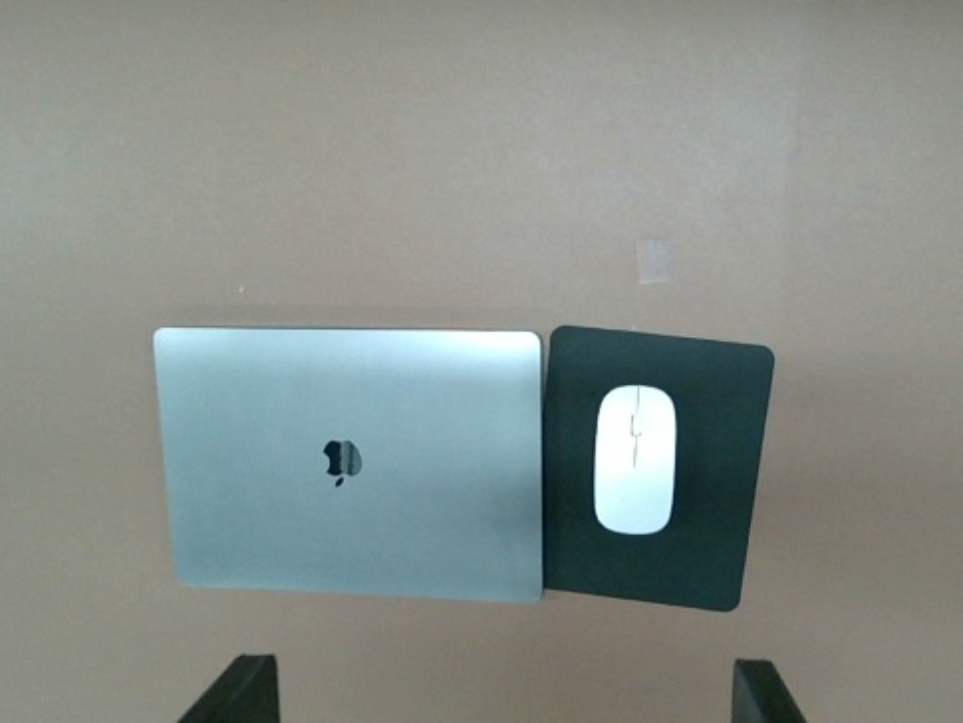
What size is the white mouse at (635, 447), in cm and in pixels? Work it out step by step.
Actual size ~ 11.3 cm
Edge pixels: (635, 386), (635, 533)
Size in the image = 533 - 386 = 147 px
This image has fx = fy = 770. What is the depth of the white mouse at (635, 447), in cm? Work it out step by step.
Depth = focal length * actual size / size in the image = 770 * 11.3 / 147 = 59.2 cm
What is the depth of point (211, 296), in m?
0.593
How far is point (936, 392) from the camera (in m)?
0.547
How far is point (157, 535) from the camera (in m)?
0.637
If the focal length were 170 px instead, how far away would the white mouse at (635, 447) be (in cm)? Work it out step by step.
Depth = focal length * actual size / size in the image = 170 * 11.3 / 147 = 13.1 cm
